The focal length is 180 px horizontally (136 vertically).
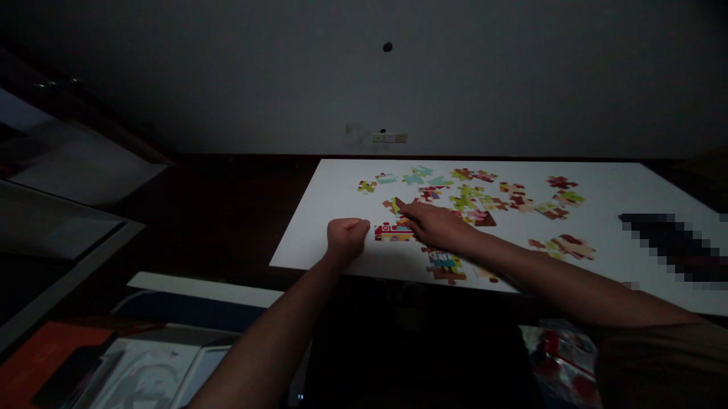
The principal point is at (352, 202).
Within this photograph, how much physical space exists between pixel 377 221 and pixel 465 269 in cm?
20.0

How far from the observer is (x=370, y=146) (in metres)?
1.36

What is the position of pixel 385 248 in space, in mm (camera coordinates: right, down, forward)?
(67, 127, 362)

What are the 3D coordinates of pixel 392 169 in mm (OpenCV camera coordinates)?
(119, -129, 530)

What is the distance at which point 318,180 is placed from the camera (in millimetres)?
521

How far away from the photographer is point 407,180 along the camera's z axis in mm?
495

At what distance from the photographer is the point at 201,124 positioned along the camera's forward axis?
1453 millimetres

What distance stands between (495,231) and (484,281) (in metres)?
0.14

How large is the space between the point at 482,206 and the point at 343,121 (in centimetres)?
122.9

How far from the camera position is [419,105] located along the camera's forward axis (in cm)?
113.2

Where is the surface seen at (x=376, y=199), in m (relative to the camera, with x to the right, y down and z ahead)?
(0.062, -0.008, 0.452)

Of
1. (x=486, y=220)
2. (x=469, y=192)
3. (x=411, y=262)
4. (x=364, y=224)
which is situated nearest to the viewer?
(x=364, y=224)

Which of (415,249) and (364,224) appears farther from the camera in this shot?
(415,249)

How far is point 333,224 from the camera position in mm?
314

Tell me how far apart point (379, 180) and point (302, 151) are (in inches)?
43.57

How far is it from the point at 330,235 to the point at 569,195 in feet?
1.88

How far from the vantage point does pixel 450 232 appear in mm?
303

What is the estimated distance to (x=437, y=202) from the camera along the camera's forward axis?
43.1 cm

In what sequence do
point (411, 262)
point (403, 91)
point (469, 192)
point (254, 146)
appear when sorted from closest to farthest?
point (411, 262)
point (469, 192)
point (403, 91)
point (254, 146)

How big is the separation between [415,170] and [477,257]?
33.7 centimetres

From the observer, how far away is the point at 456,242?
296 millimetres

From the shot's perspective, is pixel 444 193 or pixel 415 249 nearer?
pixel 415 249

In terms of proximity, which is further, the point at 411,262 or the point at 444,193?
the point at 444,193
